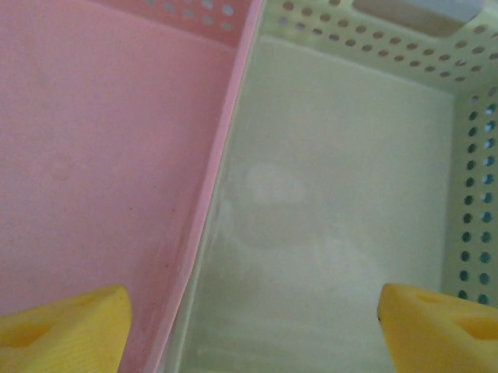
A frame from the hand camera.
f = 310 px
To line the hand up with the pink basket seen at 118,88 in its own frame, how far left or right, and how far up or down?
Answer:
10.1 centimetres left, 3.9 centimetres up
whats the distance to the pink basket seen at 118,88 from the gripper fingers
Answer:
Roughly 19.9 centimetres
